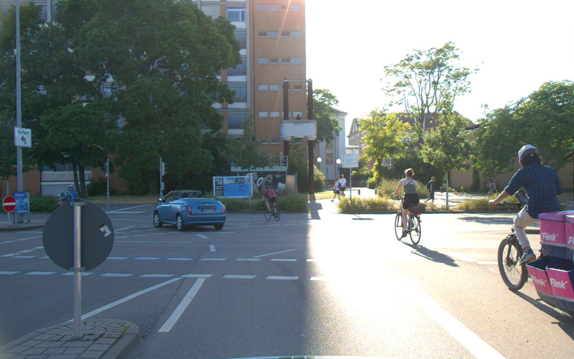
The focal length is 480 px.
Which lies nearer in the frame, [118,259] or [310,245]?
[118,259]

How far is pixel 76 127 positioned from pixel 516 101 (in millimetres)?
33176

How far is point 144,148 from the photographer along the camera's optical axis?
39.7 meters

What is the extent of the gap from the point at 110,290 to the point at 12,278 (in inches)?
89.9

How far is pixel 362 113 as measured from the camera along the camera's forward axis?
6761cm

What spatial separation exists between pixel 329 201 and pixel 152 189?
18.4m

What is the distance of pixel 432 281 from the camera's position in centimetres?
700

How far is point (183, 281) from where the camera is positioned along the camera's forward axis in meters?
7.26

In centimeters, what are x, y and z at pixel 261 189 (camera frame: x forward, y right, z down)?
(4108, -259, 102)

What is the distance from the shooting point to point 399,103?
5813 cm

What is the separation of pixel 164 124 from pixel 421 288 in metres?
37.9

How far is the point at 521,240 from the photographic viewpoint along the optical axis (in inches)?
249

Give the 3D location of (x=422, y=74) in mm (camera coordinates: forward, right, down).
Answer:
(56233, 15247, -11334)

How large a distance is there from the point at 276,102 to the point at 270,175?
1160 inches

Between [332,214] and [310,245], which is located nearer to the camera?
[310,245]

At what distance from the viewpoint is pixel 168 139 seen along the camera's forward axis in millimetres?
45480

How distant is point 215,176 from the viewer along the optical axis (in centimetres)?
4833

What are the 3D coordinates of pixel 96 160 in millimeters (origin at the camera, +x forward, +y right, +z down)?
(39313, -15889, -1268)

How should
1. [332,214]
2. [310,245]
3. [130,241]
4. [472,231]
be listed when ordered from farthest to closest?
[332,214]
[472,231]
[130,241]
[310,245]

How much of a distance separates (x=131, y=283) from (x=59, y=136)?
111 feet

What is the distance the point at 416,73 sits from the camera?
192 ft

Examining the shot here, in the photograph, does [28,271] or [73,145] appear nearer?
[28,271]

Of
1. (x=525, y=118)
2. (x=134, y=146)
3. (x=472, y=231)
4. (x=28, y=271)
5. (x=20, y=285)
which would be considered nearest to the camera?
(x=20, y=285)
